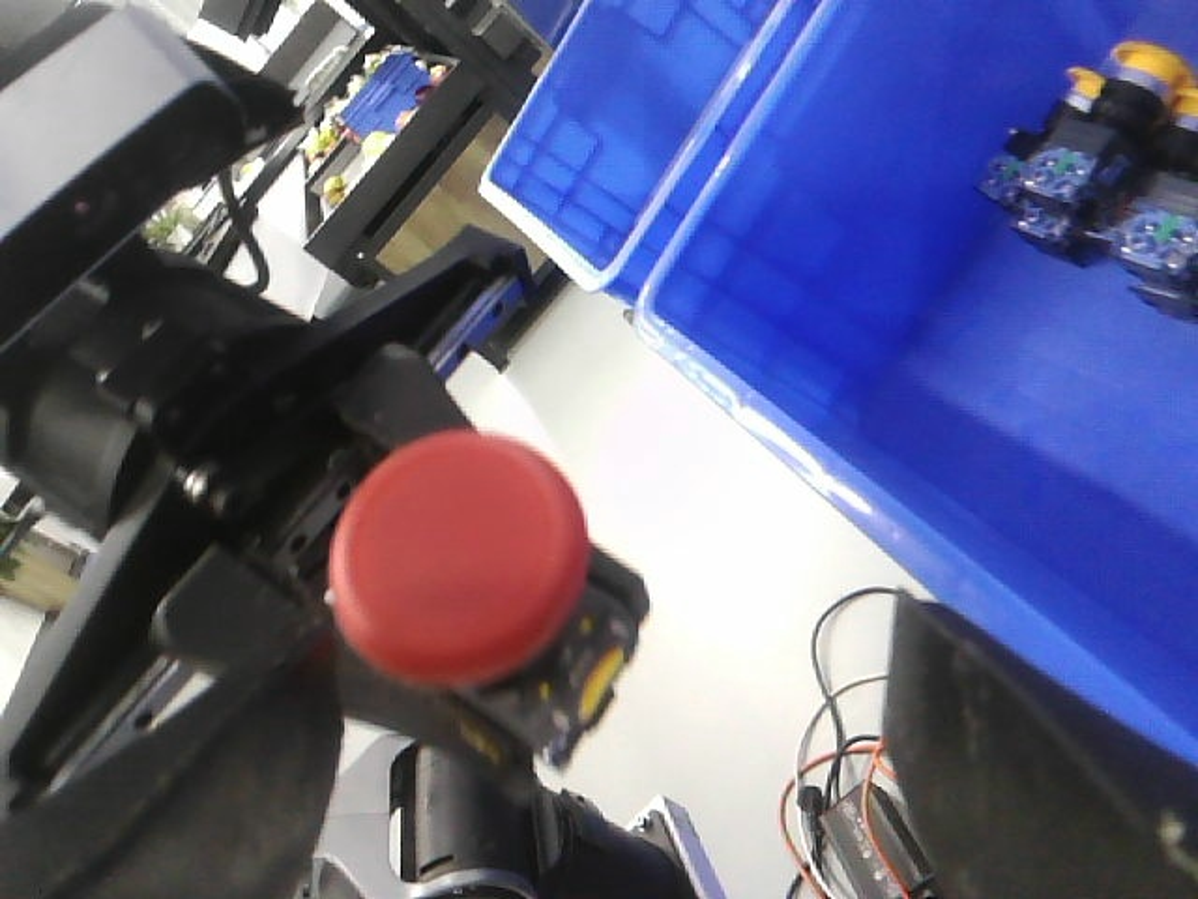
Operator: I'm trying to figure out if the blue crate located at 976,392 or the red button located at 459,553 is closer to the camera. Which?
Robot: the red button
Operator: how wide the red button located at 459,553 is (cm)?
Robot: 3.7 centimeters
